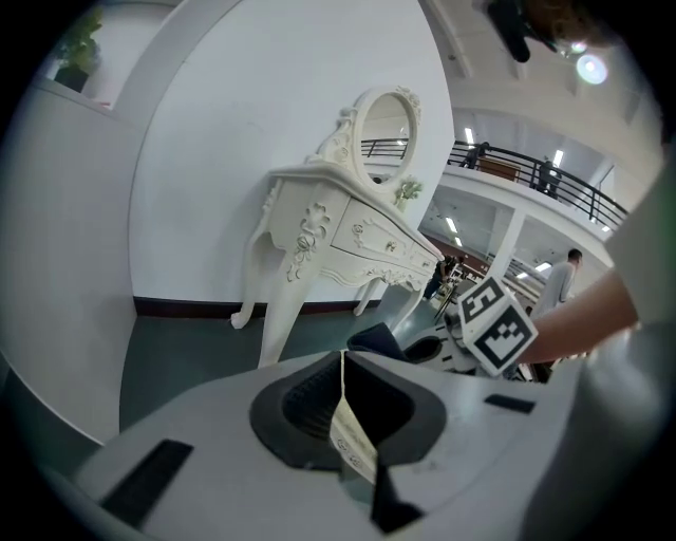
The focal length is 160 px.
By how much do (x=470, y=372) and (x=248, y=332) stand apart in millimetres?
884

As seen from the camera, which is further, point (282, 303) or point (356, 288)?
point (356, 288)

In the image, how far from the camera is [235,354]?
587mm

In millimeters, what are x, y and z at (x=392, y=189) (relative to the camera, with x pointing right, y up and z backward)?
(351, 532, -940)

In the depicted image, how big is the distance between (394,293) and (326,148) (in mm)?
2232

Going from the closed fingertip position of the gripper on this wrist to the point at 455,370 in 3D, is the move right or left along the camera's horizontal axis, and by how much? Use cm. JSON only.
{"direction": "right", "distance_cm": 12.1}

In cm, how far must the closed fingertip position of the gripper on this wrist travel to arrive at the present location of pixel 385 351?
11.4

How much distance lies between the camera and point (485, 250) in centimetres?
406.4

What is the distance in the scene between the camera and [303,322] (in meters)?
1.02

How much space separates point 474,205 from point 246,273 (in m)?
4.34

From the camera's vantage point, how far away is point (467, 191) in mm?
2432

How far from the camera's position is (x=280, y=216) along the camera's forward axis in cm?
47.5

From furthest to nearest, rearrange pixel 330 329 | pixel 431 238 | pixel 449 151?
pixel 431 238 → pixel 449 151 → pixel 330 329

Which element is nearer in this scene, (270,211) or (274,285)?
(274,285)

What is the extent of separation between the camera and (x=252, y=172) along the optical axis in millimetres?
526

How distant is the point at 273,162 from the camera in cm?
54.6

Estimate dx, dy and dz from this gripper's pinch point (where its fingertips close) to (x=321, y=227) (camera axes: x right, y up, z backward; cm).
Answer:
(-4.3, 14.4, -21.2)

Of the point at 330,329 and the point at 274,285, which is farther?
the point at 330,329

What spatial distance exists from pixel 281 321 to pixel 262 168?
0.59m

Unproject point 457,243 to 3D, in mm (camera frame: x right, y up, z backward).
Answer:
(4020, 933, -4584)

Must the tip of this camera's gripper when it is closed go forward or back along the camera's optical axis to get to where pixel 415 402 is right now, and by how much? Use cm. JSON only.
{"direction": "back", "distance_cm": 6.1}

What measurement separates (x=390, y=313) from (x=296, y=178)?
1.66m

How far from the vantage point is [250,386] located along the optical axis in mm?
61

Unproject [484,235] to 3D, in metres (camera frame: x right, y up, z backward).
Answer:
(4.196, 1.042, -3.571)

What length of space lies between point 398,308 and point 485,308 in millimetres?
1970

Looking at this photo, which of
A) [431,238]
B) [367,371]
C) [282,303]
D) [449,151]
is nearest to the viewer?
[367,371]

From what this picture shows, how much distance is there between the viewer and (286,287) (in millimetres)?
341
